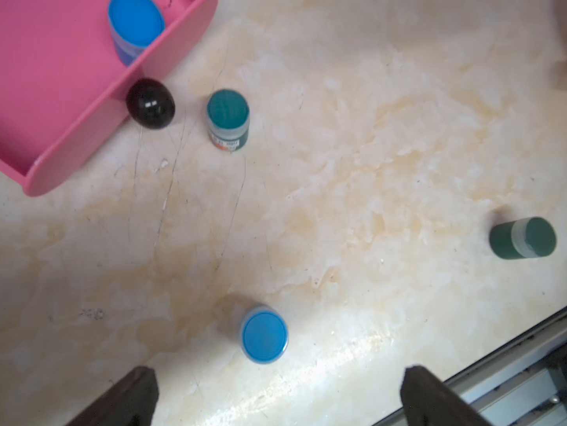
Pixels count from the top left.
measured fingertip distance to the knob seen at (x=150, y=104) (mm)	172
depth of the floor paint can seen at (x=265, y=336) (mm)	176
